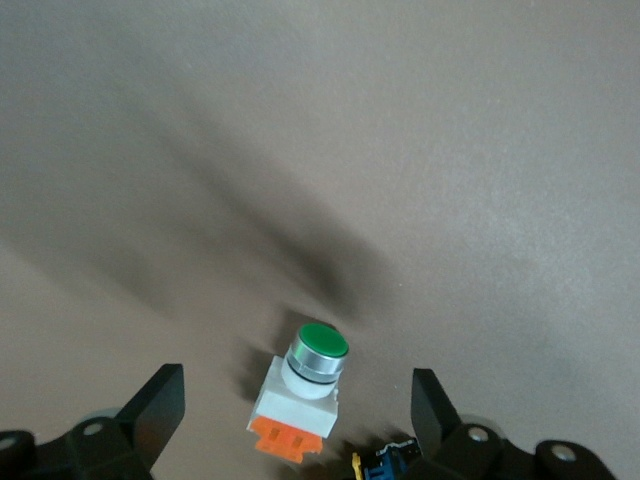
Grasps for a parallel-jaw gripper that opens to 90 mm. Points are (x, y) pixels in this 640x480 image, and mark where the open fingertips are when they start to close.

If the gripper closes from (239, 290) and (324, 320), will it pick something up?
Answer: No

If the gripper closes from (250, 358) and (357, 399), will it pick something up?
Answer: Yes

